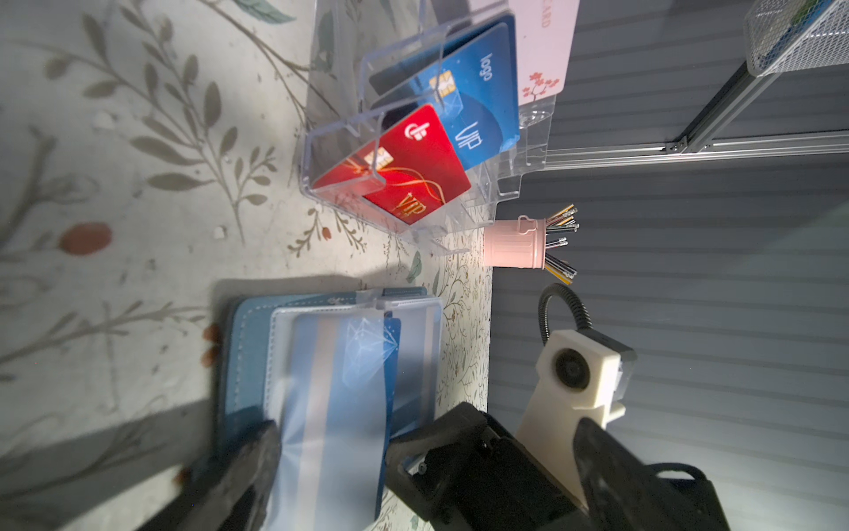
Question: How much more forward travel do the fingers need to be level with the card holder at (248, 322) in mm? No need to be exact.
Answer: 10

Question: What left/right and up/down correction puts the red VIP card at (405, 170) dead ahead of the jaws in mm? No need to be exact. Use signs: + is right and down.
Answer: [-7, -64]

Question: What is the current distance between the fingertips and the pink-white card at (544, 46) in mm? No need to be exact.
Answer: 162

Question: what in-plane offset gets the end effector aligned with the card holder at (248, 322) in the wrist cam view
(Unit: mm) No need to be exact. Count right and down as positive.
Answer: [-51, -35]

Question: How much do the fingers need to go left or right to get in line with the credit cards at (367, 359) in mm? No need to be exact. Use signs: + is right.
Answer: -23

Question: Aligning with the blue VIP card at (472, 106). Lateral correction? Vertical correction in mm? No need to be exact. Use signs: + is right and down.
Answer: [23, -88]

Question: What's the distance to the blue VIP card at (472, 106) from the camera position in mm? No need to be exact.
Answer: 131

